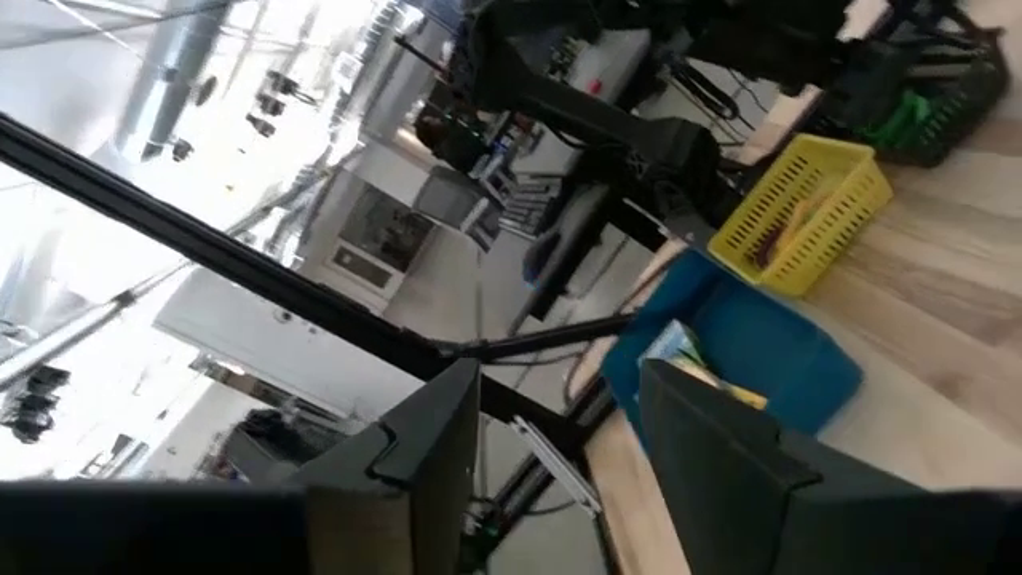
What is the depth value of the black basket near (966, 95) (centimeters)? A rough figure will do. That's 42 centimeters.
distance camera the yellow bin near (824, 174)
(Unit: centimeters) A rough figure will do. Somewhere near 55 centimeters.
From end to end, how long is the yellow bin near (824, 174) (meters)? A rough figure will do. It comes to about 0.18 meters.
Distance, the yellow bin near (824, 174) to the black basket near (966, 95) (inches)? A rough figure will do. They're about 6 inches apart.
